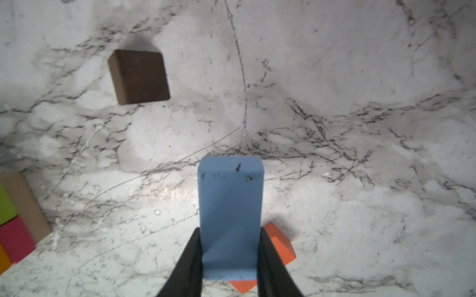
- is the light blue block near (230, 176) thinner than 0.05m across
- yes
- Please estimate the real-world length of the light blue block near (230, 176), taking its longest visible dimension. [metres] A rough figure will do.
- 0.06m
